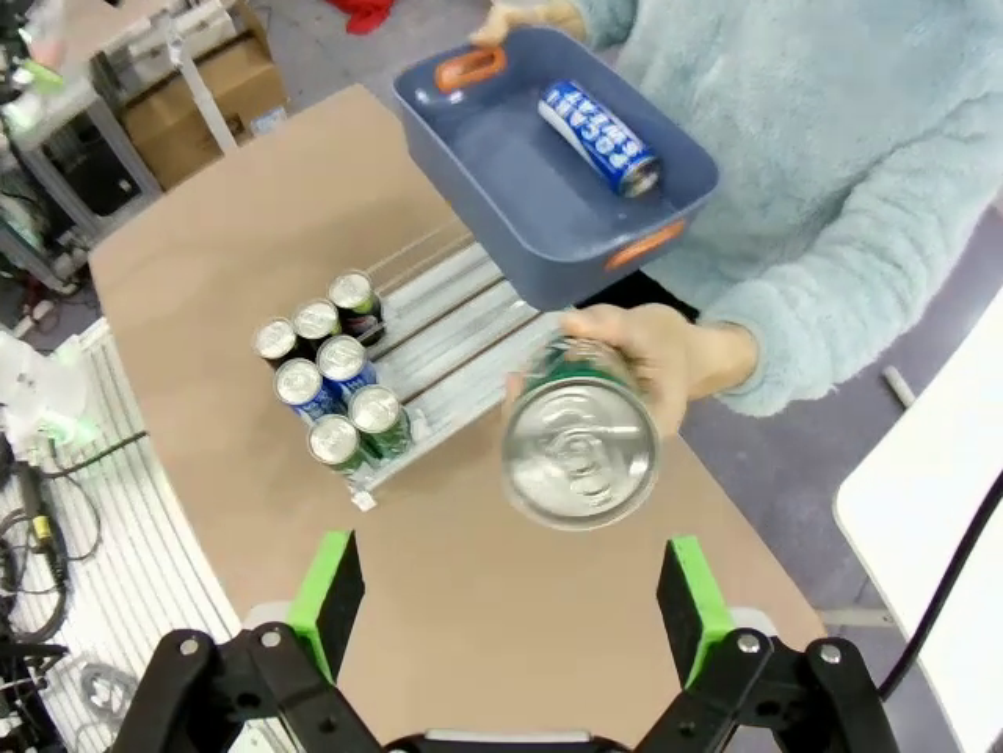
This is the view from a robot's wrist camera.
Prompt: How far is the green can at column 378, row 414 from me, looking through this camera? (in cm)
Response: About 56.6 cm from the camera.

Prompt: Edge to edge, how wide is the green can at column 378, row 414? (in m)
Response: That'd be about 0.050 m.

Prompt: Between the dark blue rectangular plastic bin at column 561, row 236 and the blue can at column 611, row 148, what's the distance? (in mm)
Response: ~94 mm

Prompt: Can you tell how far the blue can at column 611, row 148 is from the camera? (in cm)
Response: The depth is 47.1 cm.

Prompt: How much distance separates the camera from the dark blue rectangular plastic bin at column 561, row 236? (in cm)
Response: Depth: 49.9 cm.

